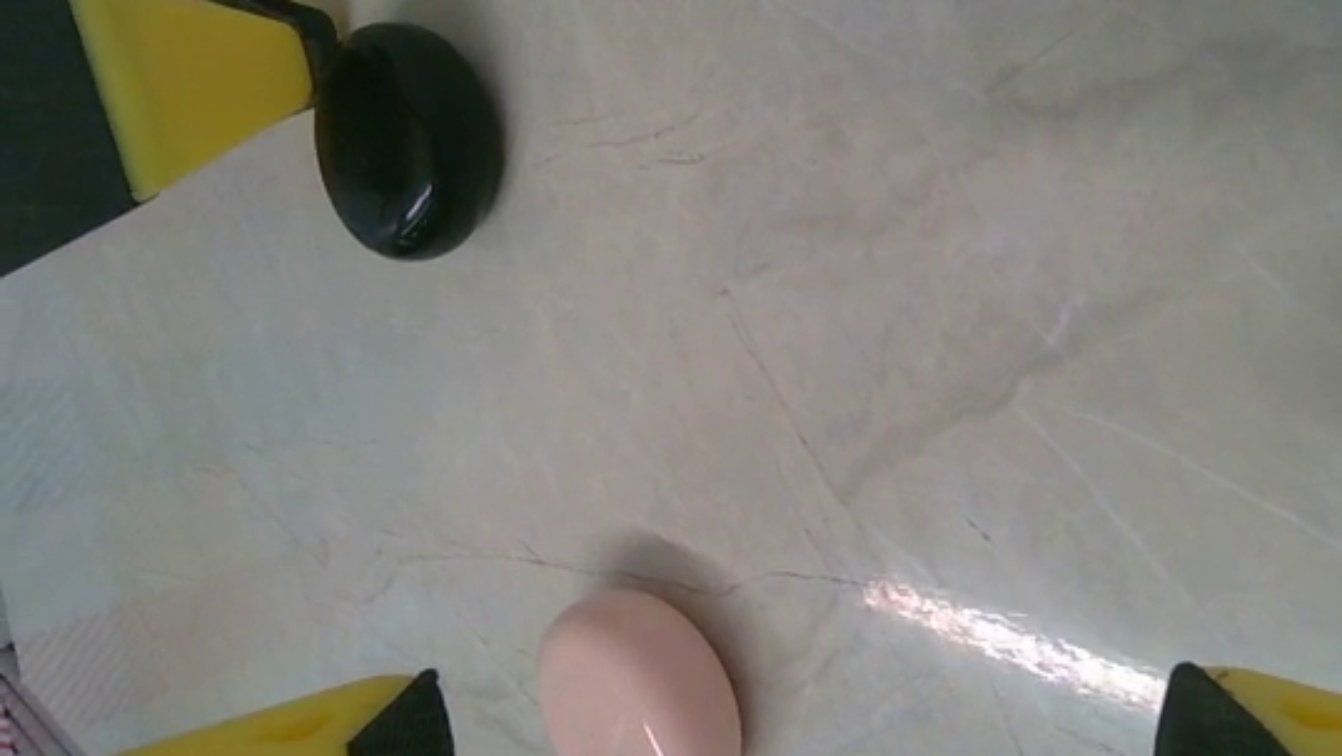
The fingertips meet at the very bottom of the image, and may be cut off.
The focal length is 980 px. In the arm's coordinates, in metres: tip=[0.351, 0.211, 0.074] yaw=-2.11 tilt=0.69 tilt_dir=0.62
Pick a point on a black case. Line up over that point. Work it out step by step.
Black case: pixel (412, 138)
Spot straight below the gripper: (1062, 521)
Offset right in the image ≈ -0.127 m
Offset up in the image ≈ 0.056 m
Image right, in the arm's axes = (cos(yaw), sin(yaw)) = (cos(-2.11), sin(-2.11)) = (-0.513, -0.858)
Image up, in the arm's axes = (-sin(yaw), cos(yaw)) = (0.858, -0.513)
Move = offset right * image right + offset up * image up = -0.127 * (-0.513, -0.858) + 0.056 * (0.858, -0.513) = (0.113, 0.080) m
Target = tip + move = (0.351, 0.211) + (0.113, 0.080) = (0.464, 0.291) m
Distance to move = sqrt(0.113^2 + 0.080^2) = 0.138 m
Lined up before moving (within 0.02 m)? 0.138 >= 0.02, so no
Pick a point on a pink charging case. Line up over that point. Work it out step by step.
Pink charging case: pixel (642, 712)
Spot straight below the gripper: (1062, 521)
Offset right in the image ≈ -0.073 m
Offset up in the image ≈ -0.049 m
Image right, in the arm's axes = (cos(yaw), sin(yaw)) = (cos(-2.11), sin(-2.11)) = (-0.513, -0.858)
Image up, in the arm's axes = (-sin(yaw), cos(yaw)) = (0.858, -0.513)
Move = offset right * image right + offset up * image up = -0.073 * (-0.513, -0.858) + (-0.049) * (0.858, -0.513) = (-0.005, 0.088) m
Target = tip + move = (0.351, 0.211) + (-0.005, 0.088) = (0.346, 0.299) m
Distance to move = sqrt((-0.005)^2 + 0.088^2) = 0.088 m
Lined up before moving (within 0.02 m)? 0.088 >= 0.02, so no
